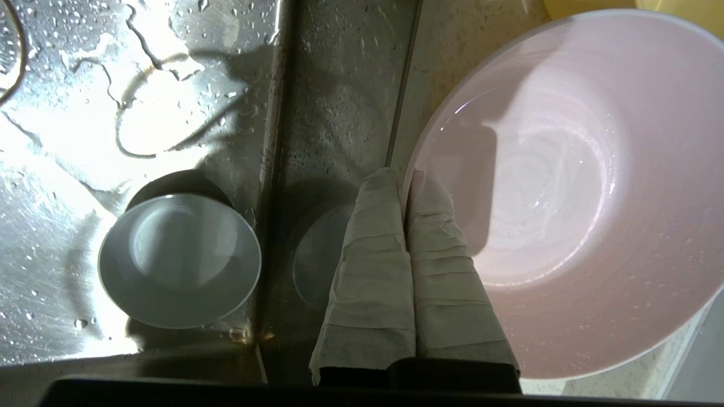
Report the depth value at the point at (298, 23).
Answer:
30.9cm
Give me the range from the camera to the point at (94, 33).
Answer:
27.0cm
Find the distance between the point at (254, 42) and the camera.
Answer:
30.8cm
